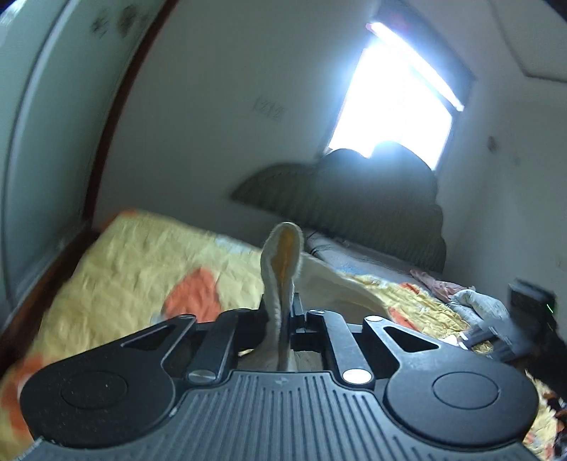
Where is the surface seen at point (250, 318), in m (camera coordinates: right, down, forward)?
(-0.012, 0.031, 0.099)

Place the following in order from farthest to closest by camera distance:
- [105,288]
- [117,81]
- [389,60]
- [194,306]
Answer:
[389,60] > [117,81] > [194,306] > [105,288]

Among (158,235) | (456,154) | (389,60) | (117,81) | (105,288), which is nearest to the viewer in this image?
(105,288)

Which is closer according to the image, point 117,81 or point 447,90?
point 117,81

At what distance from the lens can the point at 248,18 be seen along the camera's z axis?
1.051 meters

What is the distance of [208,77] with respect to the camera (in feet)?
3.685

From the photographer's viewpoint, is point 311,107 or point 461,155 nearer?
point 311,107

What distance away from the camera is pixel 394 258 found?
187.1cm

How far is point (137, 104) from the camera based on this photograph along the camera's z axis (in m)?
1.049

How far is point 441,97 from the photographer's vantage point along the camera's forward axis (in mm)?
1619

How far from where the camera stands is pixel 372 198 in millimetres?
1626

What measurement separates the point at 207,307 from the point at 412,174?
1753mm

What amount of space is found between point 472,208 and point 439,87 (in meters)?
1.228

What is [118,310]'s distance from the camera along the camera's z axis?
10.89 inches

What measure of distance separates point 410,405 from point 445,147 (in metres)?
2.304

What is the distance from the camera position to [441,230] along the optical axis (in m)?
2.025

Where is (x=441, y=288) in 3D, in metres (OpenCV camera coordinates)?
(0.955, 0.291, 1.347)

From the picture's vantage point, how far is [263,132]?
1.322m

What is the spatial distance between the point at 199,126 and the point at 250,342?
1325 millimetres

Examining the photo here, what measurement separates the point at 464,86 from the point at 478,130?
1.532 ft

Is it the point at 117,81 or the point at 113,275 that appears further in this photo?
the point at 117,81

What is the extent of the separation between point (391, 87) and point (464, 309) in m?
1.476

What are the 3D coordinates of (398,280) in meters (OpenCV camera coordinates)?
(0.617, 0.217, 1.272)
